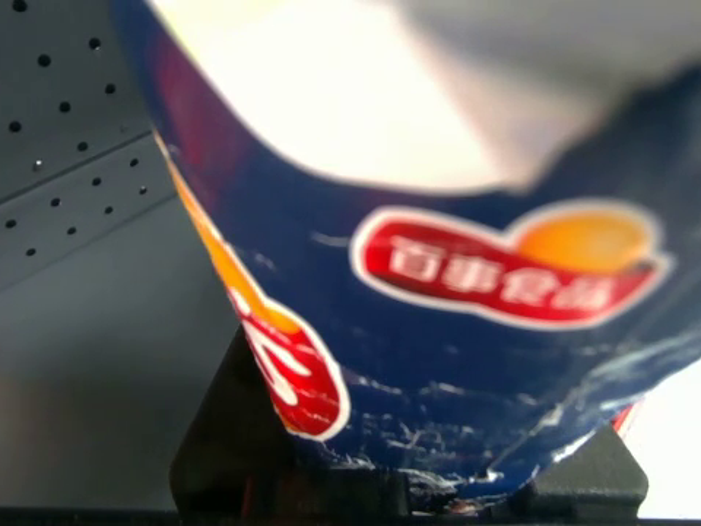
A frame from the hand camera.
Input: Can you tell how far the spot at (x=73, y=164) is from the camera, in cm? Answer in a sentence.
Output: The distance between the lens and the spot at (x=73, y=164) is 25.9 centimetres.
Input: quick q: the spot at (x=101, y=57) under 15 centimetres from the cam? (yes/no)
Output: No
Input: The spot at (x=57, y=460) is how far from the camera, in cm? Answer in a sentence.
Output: The distance from the camera to the spot at (x=57, y=460) comes out to 22.3 centimetres.
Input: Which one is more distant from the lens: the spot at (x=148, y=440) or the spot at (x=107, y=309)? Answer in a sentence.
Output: Comparing the spot at (x=107, y=309) and the spot at (x=148, y=440), the more distant object is the spot at (x=107, y=309).
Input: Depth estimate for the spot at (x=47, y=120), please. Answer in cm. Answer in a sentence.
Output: The spot at (x=47, y=120) sits 23.5 centimetres from the camera.
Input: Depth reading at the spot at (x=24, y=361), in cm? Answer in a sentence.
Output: The range from the camera to the spot at (x=24, y=361) is 24.9 centimetres.
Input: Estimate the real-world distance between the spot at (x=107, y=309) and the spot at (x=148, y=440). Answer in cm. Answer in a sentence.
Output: Taking depth into account, the spot at (x=107, y=309) and the spot at (x=148, y=440) are 8.4 centimetres apart.
